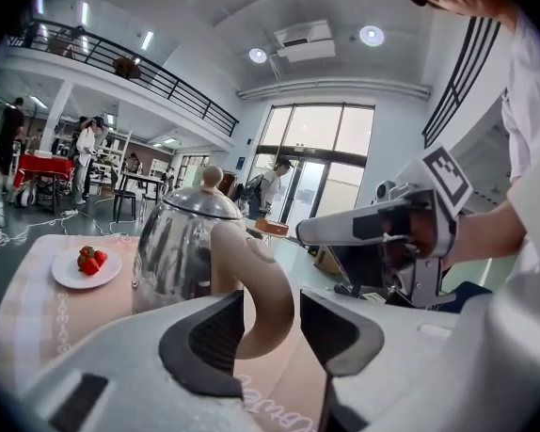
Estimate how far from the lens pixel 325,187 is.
361.9 cm

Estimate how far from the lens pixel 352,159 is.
322.2 cm

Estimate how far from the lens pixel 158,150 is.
491.4 cm

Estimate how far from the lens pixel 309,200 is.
380.2 cm

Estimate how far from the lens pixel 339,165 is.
343.6 cm

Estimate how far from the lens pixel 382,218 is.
10.1 cm

